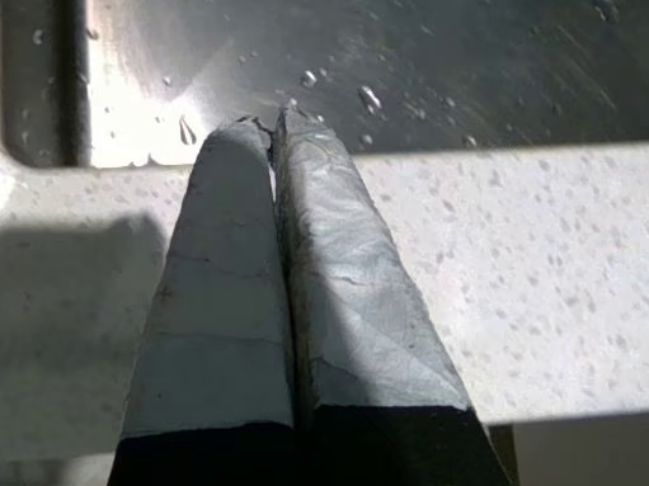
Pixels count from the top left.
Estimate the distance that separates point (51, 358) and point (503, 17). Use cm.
43.1
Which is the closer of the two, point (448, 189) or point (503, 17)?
point (448, 189)
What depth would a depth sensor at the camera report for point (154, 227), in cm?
29.1
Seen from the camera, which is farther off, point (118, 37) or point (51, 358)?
point (118, 37)
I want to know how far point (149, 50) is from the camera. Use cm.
52.3
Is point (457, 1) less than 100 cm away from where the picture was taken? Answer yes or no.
Yes.
